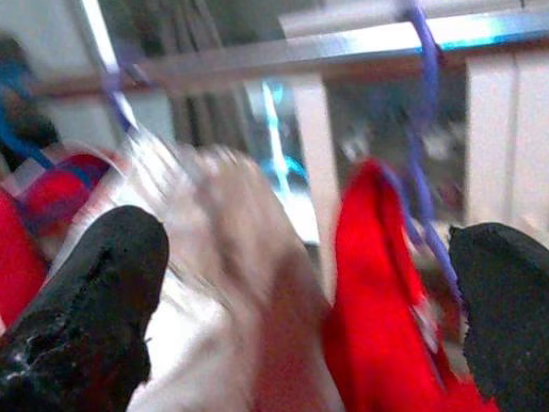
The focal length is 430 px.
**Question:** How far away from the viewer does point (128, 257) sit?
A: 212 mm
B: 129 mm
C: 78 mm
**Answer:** C

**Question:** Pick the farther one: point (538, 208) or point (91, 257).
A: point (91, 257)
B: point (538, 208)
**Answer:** B

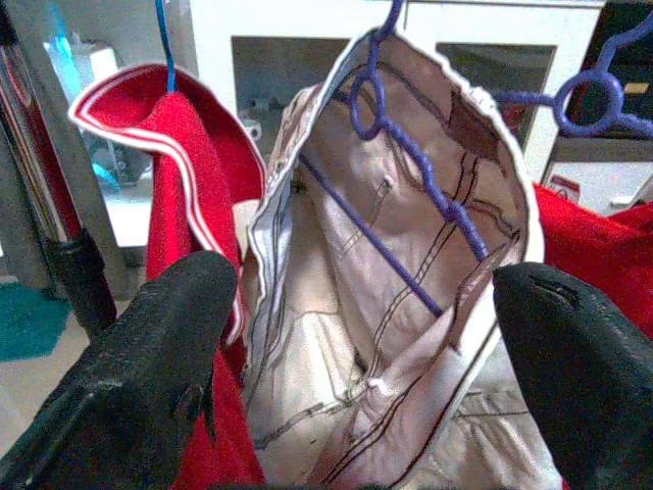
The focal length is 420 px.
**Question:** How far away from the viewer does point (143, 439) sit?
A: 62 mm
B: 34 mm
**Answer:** A

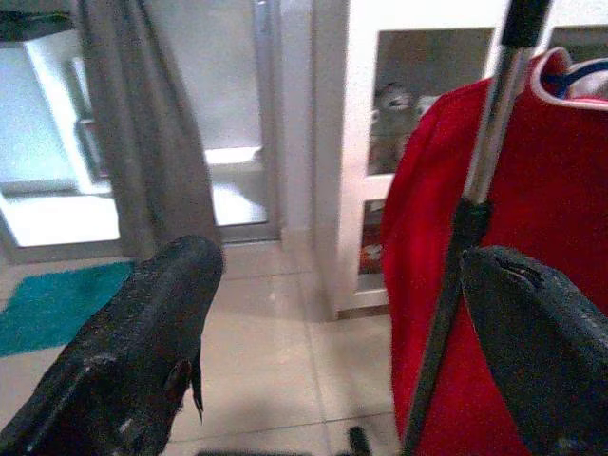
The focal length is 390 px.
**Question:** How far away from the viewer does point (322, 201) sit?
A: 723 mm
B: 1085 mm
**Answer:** B

